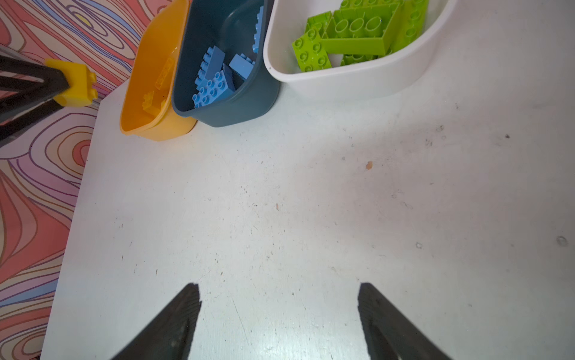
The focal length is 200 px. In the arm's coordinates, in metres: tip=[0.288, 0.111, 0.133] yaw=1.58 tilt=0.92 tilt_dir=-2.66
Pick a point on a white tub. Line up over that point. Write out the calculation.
White tub: pixel (378, 78)
Spot straight below the gripper: (338, 271)
Gap right in the image: about 0.060 m
Gap up in the image: about 0.145 m
Image right, in the arm's axes = (cos(yaw), sin(yaw)) = (cos(1.58), sin(1.58)) = (-0.009, 1.000)
Image up, in the arm's axes = (-sin(yaw), cos(yaw)) = (-1.000, -0.009)
Move = gap right * image right + gap up * image up = 0.060 * (-0.009, 1.000) + 0.145 * (-1.000, -0.009) = (-0.146, 0.059) m
Goal = tip + move = (0.288, 0.111) + (-0.146, 0.059) = (0.142, 0.170) m
Length of the move = sqrt((-0.146)^2 + 0.059^2) = 0.157 m
Lined up already (within 0.02 m)? 0.157 >= 0.02, so no
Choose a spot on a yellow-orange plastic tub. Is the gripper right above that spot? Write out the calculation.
Yellow-orange plastic tub: pixel (156, 123)
Spot straight below the gripper: (338, 271)
Gap right in the image: about -0.242 m
Gap up in the image: about 0.195 m
Image right, in the arm's axes = (cos(yaw), sin(yaw)) = (cos(1.58), sin(1.58)) = (-0.009, 1.000)
Image up, in the arm's axes = (-sin(yaw), cos(yaw)) = (-1.000, -0.009)
Move = gap right * image right + gap up * image up = -0.242 * (-0.009, 1.000) + 0.195 * (-1.000, -0.009) = (-0.193, -0.244) m
Goal = tip + move = (0.288, 0.111) + (-0.193, -0.244) = (0.095, -0.133) m
Length of the move = sqrt((-0.193)^2 + (-0.244)^2) = 0.311 m
Lined up (within 0.02 m)? 0.311 >= 0.02, so no
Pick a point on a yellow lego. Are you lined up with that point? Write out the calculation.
Yellow lego: pixel (81, 94)
Spot straight below the gripper: (338, 271)
Gap right in the image: about -0.193 m
Gap up in the image: about 0.156 m
Image right, in the arm's axes = (cos(yaw), sin(yaw)) = (cos(1.58), sin(1.58)) = (-0.009, 1.000)
Image up, in the arm's axes = (-sin(yaw), cos(yaw)) = (-1.000, -0.009)
Move = gap right * image right + gap up * image up = -0.193 * (-0.009, 1.000) + 0.156 * (-1.000, -0.009) = (-0.154, -0.194) m
Goal = tip + move = (0.288, 0.111) + (-0.154, -0.194) = (0.134, -0.083) m
Length of the move = sqrt((-0.154)^2 + (-0.194)^2) = 0.248 m
Lined up (within 0.02 m)? 0.248 >= 0.02, so no
